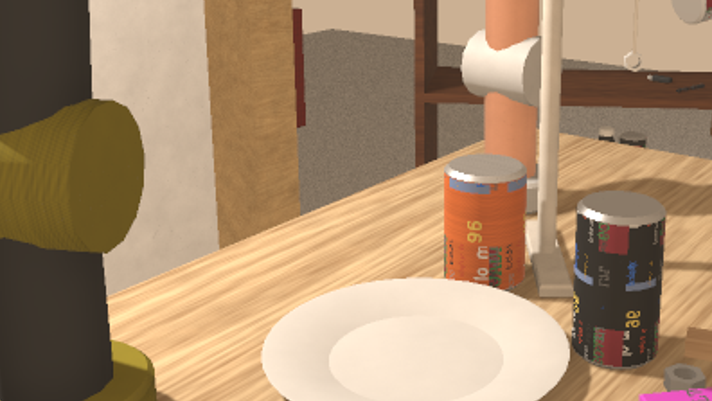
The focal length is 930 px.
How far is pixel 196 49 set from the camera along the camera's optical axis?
6.542 ft

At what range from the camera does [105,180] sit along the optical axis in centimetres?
58.7

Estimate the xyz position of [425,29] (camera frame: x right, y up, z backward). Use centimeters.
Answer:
(12.7, 31.3, -167.6)

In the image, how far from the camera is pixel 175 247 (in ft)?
6.796

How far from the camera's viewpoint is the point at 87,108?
568 mm

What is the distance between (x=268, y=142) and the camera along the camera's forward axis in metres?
2.390

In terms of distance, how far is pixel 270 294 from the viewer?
33.33 inches

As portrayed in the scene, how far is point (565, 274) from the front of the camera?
0.832 meters

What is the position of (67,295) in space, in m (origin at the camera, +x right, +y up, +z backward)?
(-0.177, -0.057, -0.601)

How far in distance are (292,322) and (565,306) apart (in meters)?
0.234

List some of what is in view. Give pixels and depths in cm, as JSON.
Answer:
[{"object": "can", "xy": [711, 0], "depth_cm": 127.1}, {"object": "nut", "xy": [684, 378], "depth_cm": 67.4}]

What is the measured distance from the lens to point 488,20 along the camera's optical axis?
38.20 inches
